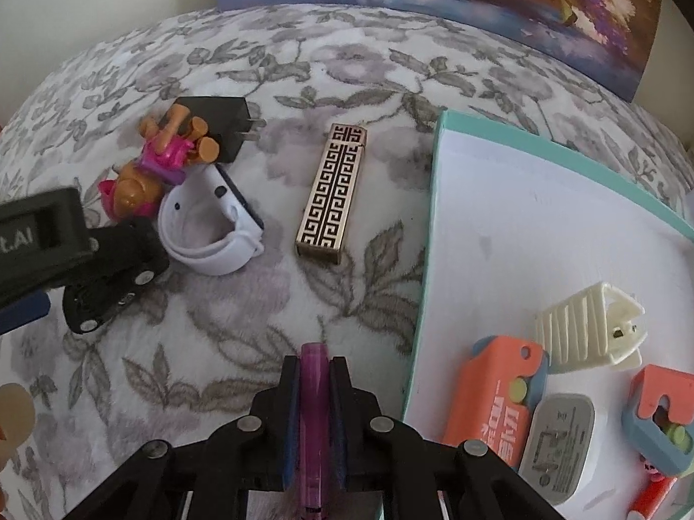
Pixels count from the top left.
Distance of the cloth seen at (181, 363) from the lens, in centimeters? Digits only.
13.5

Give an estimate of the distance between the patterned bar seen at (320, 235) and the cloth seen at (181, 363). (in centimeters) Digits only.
8.9

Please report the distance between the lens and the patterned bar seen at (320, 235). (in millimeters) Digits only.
133

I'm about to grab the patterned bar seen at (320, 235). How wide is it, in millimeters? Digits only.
20

